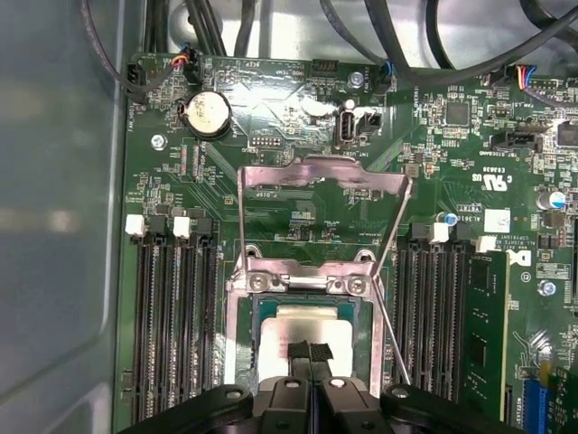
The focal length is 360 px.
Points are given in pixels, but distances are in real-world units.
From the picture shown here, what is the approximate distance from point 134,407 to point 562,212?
234 millimetres

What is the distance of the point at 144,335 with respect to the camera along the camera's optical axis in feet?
0.559

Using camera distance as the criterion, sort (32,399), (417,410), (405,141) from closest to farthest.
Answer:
(417,410), (32,399), (405,141)

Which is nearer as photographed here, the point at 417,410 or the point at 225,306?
the point at 417,410

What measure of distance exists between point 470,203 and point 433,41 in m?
0.087

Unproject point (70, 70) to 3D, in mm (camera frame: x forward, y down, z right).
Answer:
(130, -56, -80)

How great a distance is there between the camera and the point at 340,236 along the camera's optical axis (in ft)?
0.579

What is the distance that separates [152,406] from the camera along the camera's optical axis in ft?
0.559

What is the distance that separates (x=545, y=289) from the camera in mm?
178

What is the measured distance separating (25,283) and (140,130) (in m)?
0.089

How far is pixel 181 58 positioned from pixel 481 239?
0.153 meters

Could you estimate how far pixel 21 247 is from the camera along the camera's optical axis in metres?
0.109

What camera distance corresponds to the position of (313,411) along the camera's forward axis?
11.2 cm

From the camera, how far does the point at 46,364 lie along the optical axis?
0.405 feet

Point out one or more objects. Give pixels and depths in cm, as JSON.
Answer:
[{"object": "green motherboard", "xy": [298, 126], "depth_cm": 17.6}, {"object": "cpu", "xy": [293, 324], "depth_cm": 16.7}, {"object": "green memory stick", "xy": [484, 325], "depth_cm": 15.6}, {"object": "open socket", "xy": [245, 317], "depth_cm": 17.3}]

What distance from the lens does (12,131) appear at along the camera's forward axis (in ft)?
0.338

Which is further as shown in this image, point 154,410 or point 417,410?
point 154,410

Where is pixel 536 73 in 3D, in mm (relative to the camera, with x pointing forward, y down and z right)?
(193, -81, 135)
